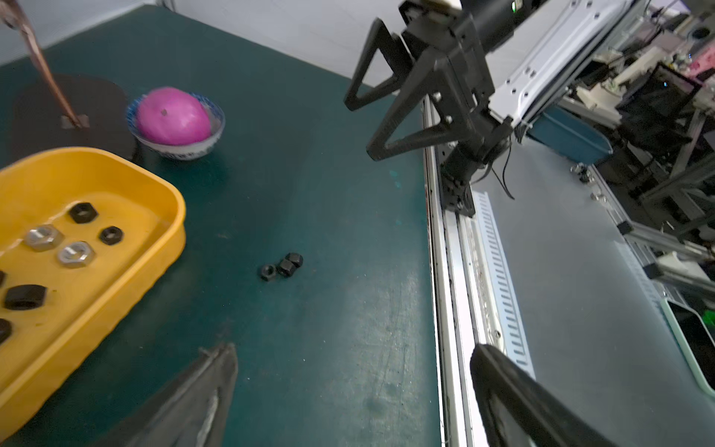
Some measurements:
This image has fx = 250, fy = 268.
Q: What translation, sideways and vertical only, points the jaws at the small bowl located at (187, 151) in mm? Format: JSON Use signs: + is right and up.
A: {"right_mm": -221, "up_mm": 11}
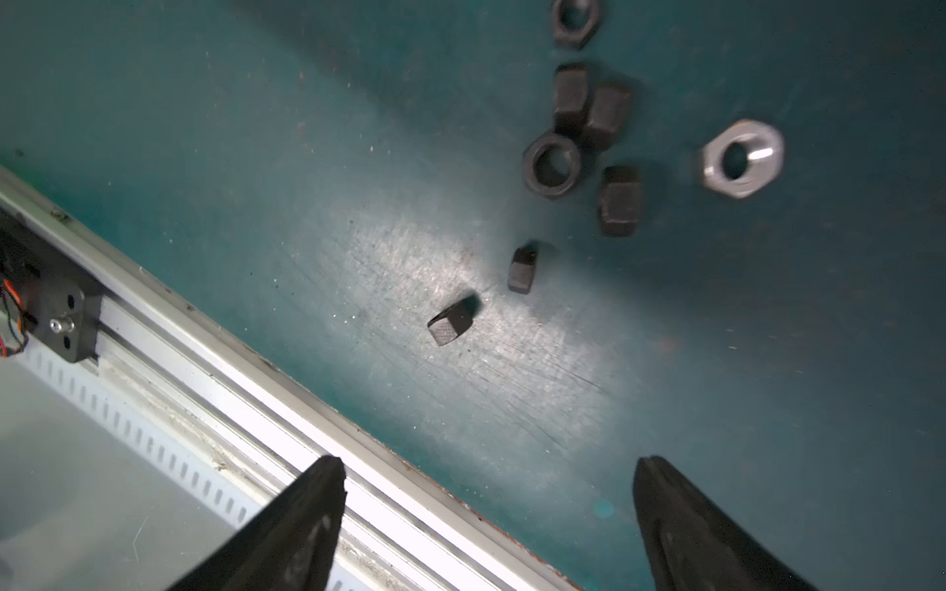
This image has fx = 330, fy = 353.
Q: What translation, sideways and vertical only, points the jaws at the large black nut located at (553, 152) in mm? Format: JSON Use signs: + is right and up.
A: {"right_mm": 31, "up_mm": 72}
